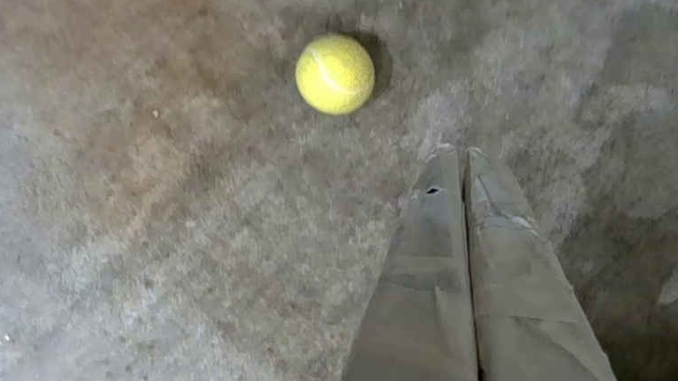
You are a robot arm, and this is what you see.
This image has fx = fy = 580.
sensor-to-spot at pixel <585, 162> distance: 51.3 centimetres.
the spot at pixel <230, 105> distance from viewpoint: 54.6 centimetres.
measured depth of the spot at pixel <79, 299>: 59.1 centimetres.
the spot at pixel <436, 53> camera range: 51.6 centimetres.
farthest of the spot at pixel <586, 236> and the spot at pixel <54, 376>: The spot at pixel <54, 376>.
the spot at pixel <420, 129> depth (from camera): 52.7 centimetres.
